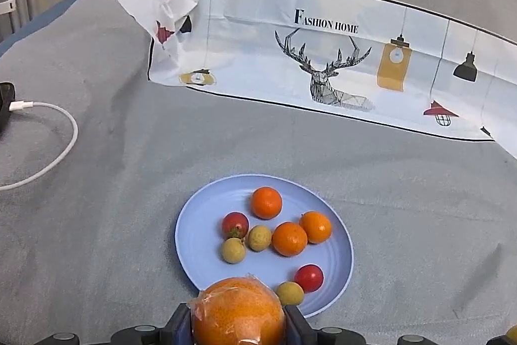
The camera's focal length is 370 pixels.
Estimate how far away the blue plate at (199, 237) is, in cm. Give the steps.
True size: about 20.0 cm
Edge pixels: (178, 218), (353, 262)
Apparent size = sqrt((353 - 178)^2 + (262 - 218)^2) = 180 px
Depth = focal length * true size / apparent size = 370 * 20.0 / 180 = 41.1 cm
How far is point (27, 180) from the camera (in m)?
0.250
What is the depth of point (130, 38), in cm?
46.6
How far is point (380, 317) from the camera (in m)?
0.381
